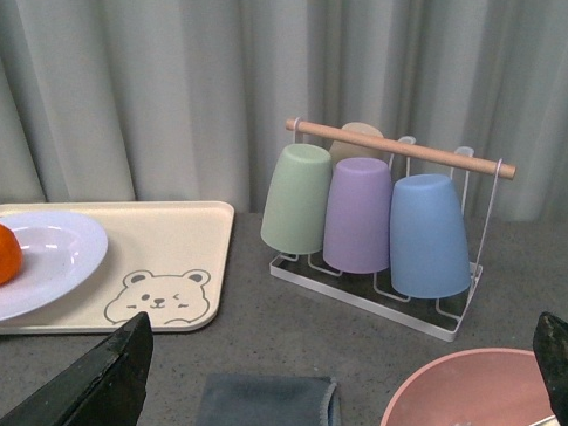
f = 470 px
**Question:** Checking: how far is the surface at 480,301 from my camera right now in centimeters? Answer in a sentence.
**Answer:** Along the camera's viewing axis, the surface at 480,301 is 52.9 cm out.

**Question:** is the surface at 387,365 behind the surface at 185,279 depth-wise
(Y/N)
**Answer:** N

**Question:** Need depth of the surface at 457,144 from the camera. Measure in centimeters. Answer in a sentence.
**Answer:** Relative to the camera, the surface at 457,144 sits at a depth of 65.5 cm.

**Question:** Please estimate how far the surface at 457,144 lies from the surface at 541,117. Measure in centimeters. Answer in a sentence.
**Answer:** Taking depth into account, the surface at 457,144 and the surface at 541,117 are 11.8 cm apart.

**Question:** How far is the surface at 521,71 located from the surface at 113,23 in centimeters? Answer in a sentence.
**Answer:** As the crow flies, the surface at 521,71 to the surface at 113,23 is 54.9 cm.

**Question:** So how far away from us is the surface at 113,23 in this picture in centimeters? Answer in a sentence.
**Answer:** From the viewpoint of this photo, the surface at 113,23 is 60.3 cm away.

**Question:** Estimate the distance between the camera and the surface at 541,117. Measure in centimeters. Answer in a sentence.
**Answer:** From the viewpoint of this photo, the surface at 541,117 is 63.4 cm away.

